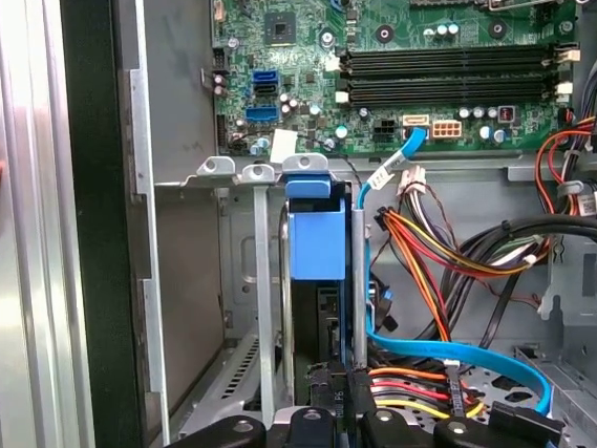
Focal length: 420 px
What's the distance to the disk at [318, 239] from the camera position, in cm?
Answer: 16.1 centimetres from the camera.
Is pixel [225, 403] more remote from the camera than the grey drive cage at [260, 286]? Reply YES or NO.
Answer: YES
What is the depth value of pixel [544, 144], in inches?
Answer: Maybe 10.4 inches.
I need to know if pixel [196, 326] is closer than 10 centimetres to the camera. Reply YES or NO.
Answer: NO
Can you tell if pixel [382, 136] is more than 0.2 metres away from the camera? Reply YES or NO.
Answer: YES
